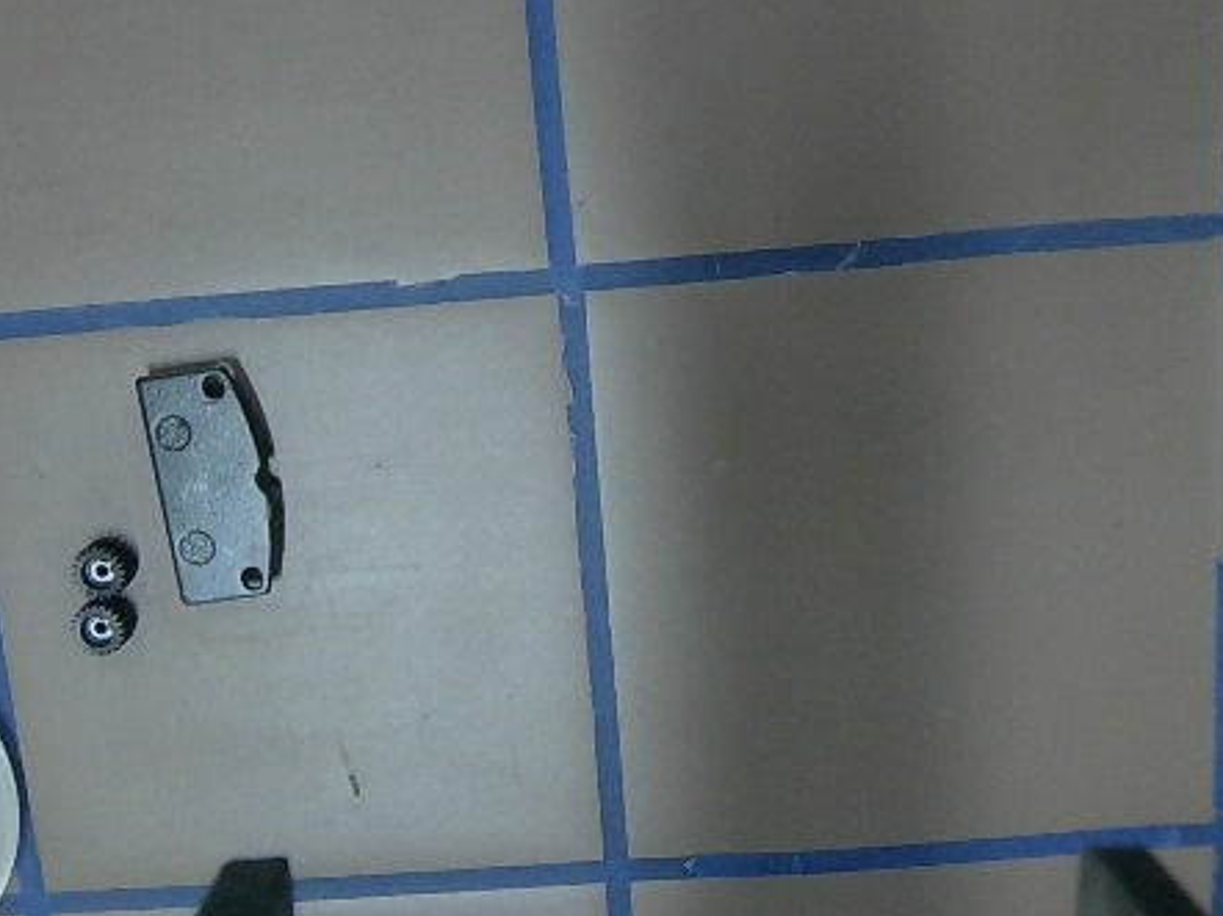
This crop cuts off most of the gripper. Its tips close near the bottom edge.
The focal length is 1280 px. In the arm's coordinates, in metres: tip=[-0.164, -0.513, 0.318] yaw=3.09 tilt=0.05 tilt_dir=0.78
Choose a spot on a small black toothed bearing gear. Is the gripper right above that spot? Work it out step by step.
Small black toothed bearing gear: pixel (106, 621)
Going straight down, the gripper lands at: (647, 438)
Gap right in the image ≈ -0.210 m
Gap up in the image ≈ -0.067 m
Image right, in the arm's axes = (cos(yaw), sin(yaw)) = (cos(3.09), sin(3.09)) = (-0.999, 0.052)
Image up, in the arm's axes = (-sin(yaw), cos(yaw)) = (-0.052, -0.999)
Move = gap right * image right + gap up * image up = -0.210 * (-0.999, 0.052) + (-0.067) * (-0.052, -0.999) = (0.213, 0.056) m
Goal = tip + move = (-0.164, -0.513) + (0.213, 0.056) = (0.049, -0.457) m
Distance to move = sqrt(0.213^2 + 0.056^2) = 0.220 m
Lined up (within 0.02 m)? 0.220 >= 0.02, so no
